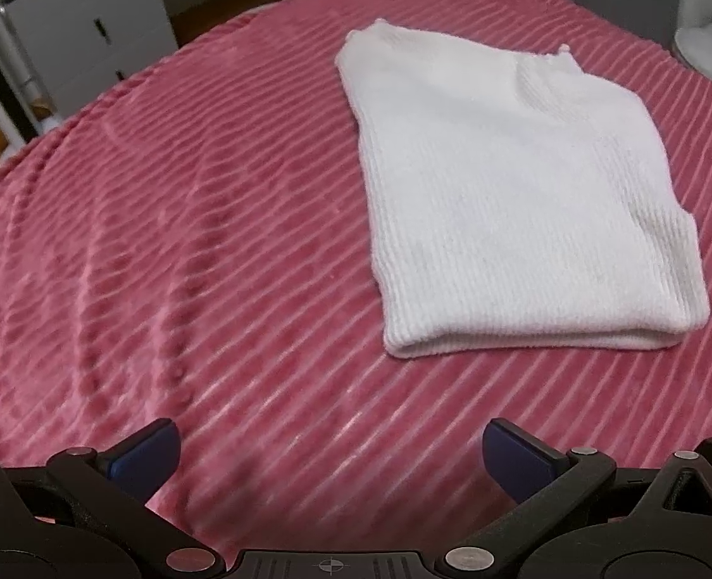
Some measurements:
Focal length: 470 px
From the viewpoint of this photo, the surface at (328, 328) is 21 centimetres away.
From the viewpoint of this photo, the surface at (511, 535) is 7 centimetres away.
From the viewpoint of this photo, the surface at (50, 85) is 98 centimetres away.
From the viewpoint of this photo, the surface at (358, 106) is 26 centimetres away.
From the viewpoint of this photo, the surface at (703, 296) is 18 centimetres away.
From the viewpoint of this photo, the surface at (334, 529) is 16 centimetres away.
